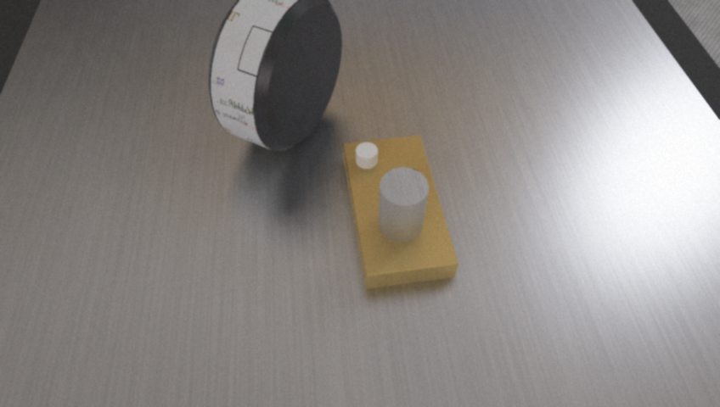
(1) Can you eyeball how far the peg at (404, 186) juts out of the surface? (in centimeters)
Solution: Roughly 3.0 cm.
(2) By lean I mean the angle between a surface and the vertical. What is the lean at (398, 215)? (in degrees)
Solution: Roughly 0 deg.
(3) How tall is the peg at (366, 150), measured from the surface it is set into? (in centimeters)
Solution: Roughly 0.8 cm.
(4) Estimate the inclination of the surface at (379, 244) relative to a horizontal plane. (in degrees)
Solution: Roughly 0 deg.
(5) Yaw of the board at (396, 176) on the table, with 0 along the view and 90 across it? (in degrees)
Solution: Roughly 8 deg.
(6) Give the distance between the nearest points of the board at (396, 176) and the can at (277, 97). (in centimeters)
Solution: Roughly 2.5 cm.
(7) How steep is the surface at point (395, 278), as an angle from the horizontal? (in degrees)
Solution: Roughly 90 deg.
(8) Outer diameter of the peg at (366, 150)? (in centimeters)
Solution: Roughly 1.2 cm.
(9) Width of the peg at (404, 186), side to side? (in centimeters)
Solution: Roughly 2.2 cm.
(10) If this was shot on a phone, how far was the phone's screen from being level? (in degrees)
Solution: Roughly 37 deg.
